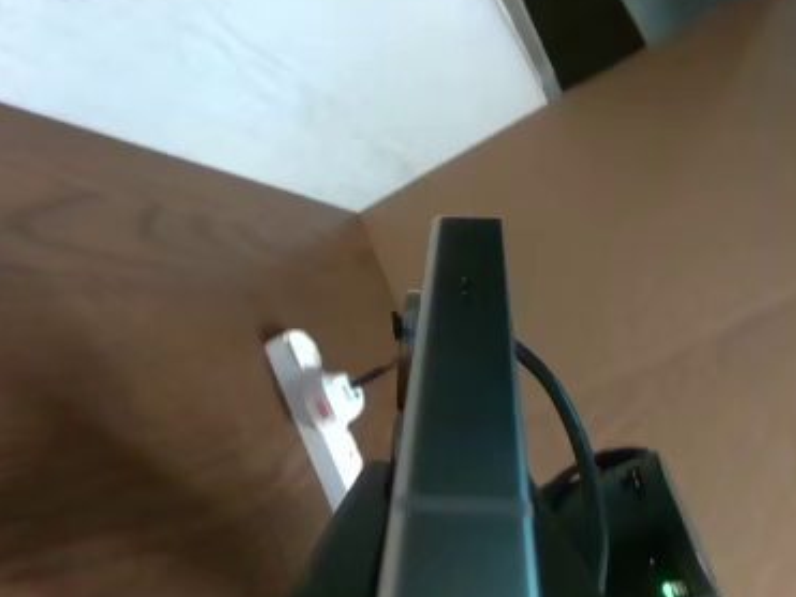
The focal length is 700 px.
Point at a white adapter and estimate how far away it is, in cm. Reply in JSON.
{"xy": [325, 400], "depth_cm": 65.5}
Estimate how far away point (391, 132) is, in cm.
90.2
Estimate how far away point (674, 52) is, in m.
0.984
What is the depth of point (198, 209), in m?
0.708
